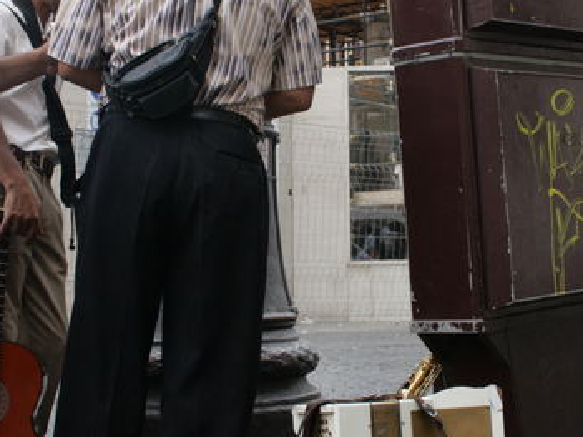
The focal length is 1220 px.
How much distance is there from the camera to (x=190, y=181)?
327 cm

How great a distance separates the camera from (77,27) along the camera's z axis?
3.39 metres

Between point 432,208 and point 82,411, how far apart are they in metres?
1.14

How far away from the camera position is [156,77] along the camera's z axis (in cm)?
322

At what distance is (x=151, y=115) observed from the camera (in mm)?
3253

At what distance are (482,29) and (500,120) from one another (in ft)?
0.89

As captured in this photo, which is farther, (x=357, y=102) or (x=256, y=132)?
(x=357, y=102)

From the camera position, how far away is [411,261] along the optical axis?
3.59m

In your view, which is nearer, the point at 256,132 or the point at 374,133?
the point at 256,132

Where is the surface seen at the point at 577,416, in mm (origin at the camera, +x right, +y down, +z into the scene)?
(891, 616, 3783)

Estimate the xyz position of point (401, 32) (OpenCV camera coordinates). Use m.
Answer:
(0.32, -0.55, 3.59)

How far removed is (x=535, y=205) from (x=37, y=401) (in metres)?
1.73

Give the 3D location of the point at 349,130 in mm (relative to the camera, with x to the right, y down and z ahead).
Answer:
(703, -1062, 14751)

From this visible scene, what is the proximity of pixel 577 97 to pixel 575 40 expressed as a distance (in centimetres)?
20

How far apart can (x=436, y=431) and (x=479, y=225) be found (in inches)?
24.1

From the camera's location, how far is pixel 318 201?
14602 mm

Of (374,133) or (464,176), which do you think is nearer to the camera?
(464,176)

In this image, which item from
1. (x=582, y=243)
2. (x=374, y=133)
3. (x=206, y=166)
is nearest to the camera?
(x=206, y=166)

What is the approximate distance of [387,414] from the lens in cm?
320

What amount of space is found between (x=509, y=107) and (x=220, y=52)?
0.89 m

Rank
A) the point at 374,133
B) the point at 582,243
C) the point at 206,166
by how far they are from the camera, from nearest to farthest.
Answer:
the point at 206,166
the point at 582,243
the point at 374,133

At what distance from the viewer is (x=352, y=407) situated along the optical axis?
3.13 m

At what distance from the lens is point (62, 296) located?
4395 mm
